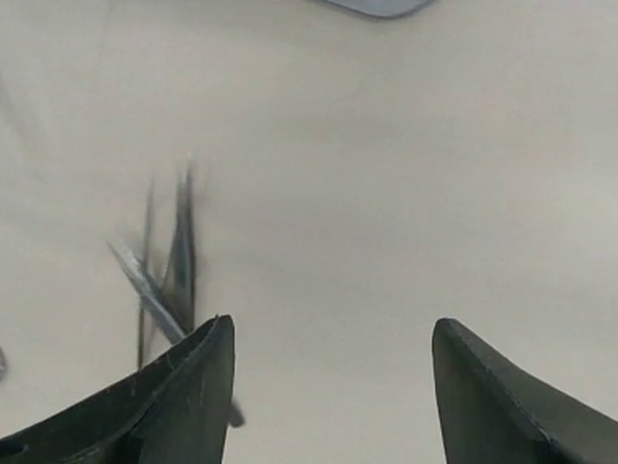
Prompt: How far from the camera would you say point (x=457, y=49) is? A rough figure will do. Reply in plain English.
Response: The range from the camera to point (x=457, y=49) is 302 mm.

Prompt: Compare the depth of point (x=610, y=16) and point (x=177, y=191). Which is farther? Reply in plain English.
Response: In this photo, of point (x=610, y=16) and point (x=177, y=191), the more distant one is point (x=177, y=191).

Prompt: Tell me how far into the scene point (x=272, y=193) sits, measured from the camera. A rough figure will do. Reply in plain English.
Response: The range from the camera to point (x=272, y=193) is 333 mm.

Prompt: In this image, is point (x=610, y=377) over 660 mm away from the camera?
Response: No.

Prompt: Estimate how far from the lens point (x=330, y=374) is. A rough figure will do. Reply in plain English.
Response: The picture puts point (x=330, y=374) at a depth of 345 mm.

